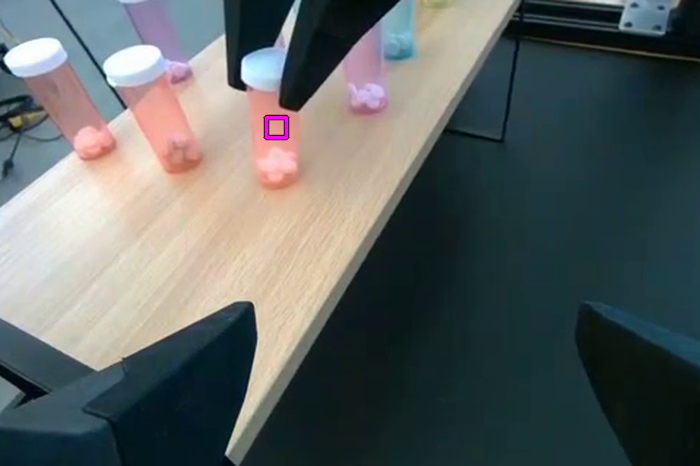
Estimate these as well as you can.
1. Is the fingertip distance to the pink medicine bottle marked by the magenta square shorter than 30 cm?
yes
